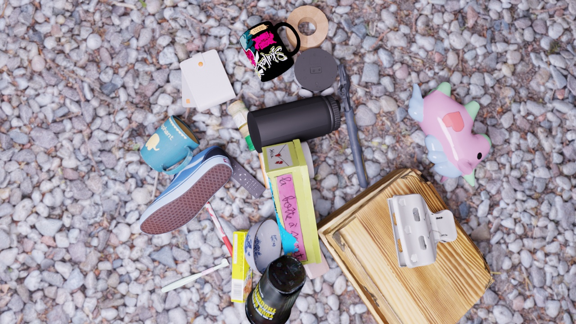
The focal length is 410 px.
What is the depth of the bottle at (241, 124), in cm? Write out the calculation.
Edges: (229, 104), (255, 150)
Actual span ≈ 11.3 cm
Apparent span = √((255 − 229)² + (150 − 104)²) = 53 px
Distance = focal length × actual span / apparent span = 410 × 11.3 / 53 = 87.4 cm
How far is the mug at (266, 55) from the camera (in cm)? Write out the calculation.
Edges: (259, 22), (286, 70)
Actual span ≈ 11.7 cm
Apparent span = √((286 − 259)² + (70 − 22)²) = 55 px
Distance = focal length × actual span / apparent span = 410 × 11.7 / 55 = 87.2 cm
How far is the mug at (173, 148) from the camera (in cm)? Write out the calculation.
Edges: (188, 126), (152, 168)
Actual span ≈ 11.5 cm
Apparent span = √((188 − 152)² + (168 − 126)²) = 55 px
Distance = focal length × actual span / apparent span = 410 × 11.5 / 55 = 85.7 cm
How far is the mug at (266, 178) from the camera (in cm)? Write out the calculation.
Edges: (261, 171), (312, 158)
Actual span ≈ 11.0 cm
Apparent span = √((312 − 261)² + (171 − 158)²) = 53 px
Distance = focal length × actual span / apparent span = 410 × 11.0 / 53 = 85.1 cm
